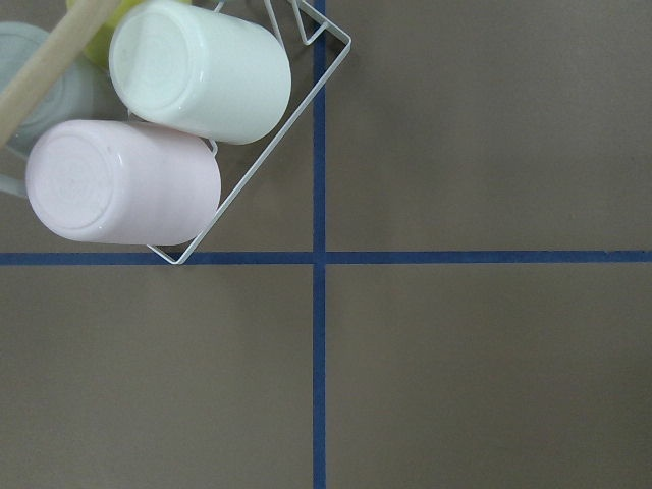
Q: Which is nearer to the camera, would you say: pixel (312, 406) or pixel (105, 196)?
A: pixel (105, 196)
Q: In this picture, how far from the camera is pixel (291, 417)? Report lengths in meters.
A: ~0.378 m
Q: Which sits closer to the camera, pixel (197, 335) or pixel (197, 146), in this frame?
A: pixel (197, 146)
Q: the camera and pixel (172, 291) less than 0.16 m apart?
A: no
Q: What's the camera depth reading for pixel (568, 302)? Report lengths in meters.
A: ~0.385 m
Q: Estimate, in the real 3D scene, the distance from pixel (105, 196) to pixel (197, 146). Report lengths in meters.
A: ~0.072 m
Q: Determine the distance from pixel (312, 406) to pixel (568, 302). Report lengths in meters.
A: ~0.225 m
